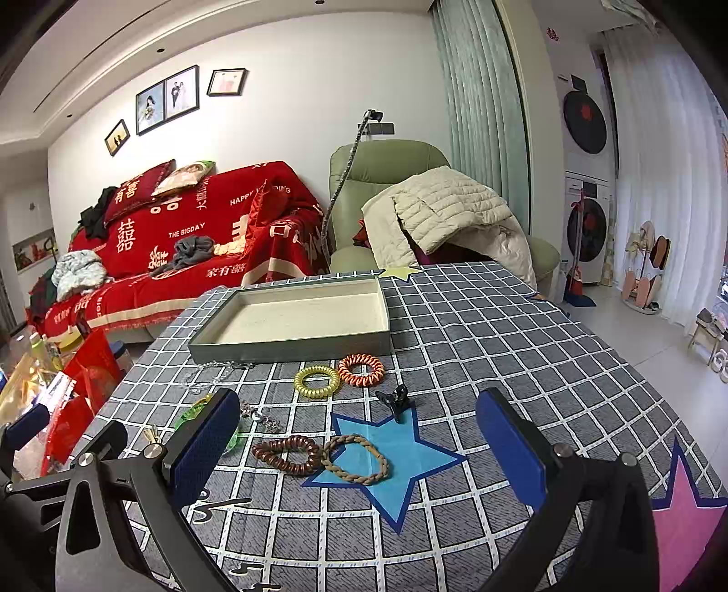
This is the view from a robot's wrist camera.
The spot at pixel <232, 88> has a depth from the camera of 1466 millimetres.
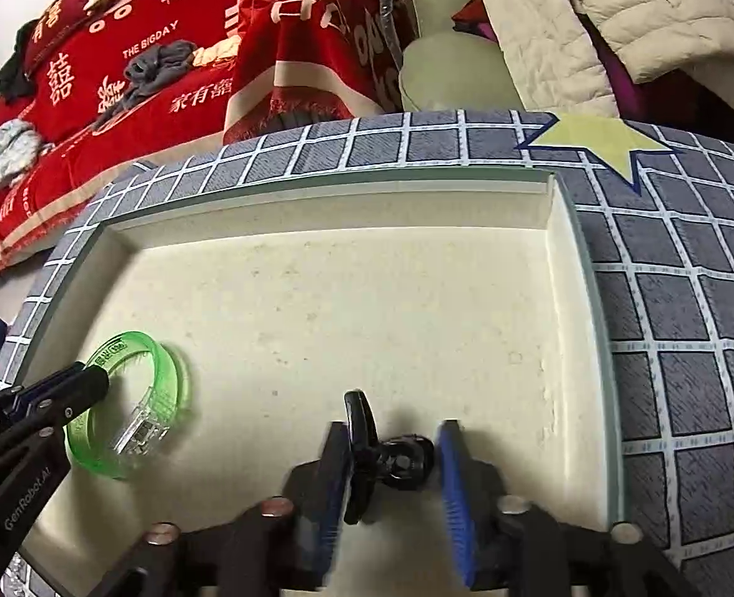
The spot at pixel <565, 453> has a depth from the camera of 113 millimetres.
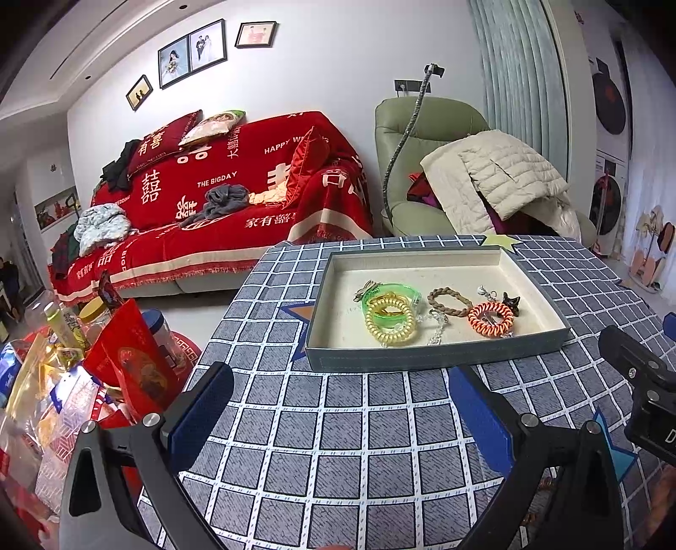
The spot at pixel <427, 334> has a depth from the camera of 281 millimetres.
